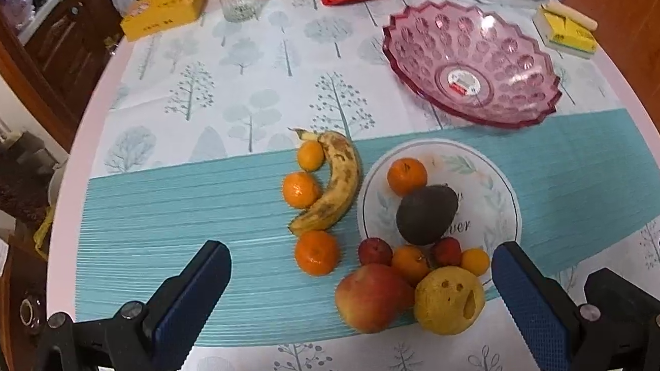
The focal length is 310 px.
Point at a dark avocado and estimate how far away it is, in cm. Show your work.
Pixel: (425, 213)
Opposite edges: (410, 243), (440, 184)
Size in pixels = sqrt((440 - 410)^2 + (243 - 184)^2) = 66 px
Actual size: about 6.9 cm
Depth = focal length * actual size / size in pixels = 310 * 6.9 / 66 = 32.4 cm
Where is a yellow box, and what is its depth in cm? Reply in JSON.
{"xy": [174, 7], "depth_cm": 50.4}
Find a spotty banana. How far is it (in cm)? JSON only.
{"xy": [324, 213], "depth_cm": 31.8}
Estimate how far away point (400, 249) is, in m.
0.30
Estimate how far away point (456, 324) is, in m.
0.24
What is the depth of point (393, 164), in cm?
35.1
